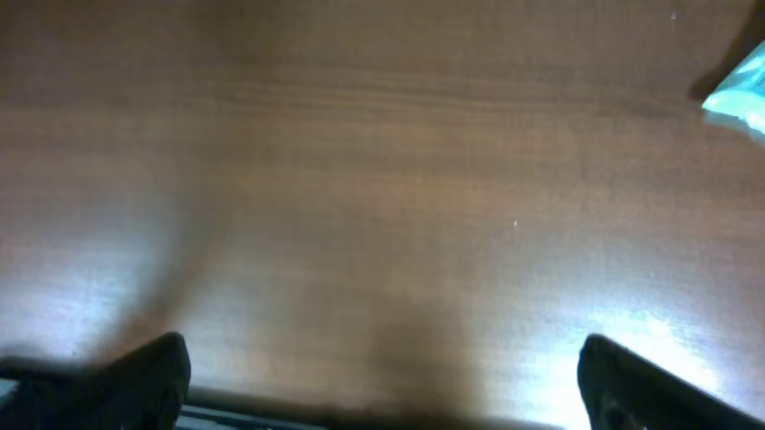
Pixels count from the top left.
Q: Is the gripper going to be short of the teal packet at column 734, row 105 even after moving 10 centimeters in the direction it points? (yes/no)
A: yes
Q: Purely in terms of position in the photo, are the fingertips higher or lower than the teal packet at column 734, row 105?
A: lower
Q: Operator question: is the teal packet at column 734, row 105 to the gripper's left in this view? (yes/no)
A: no
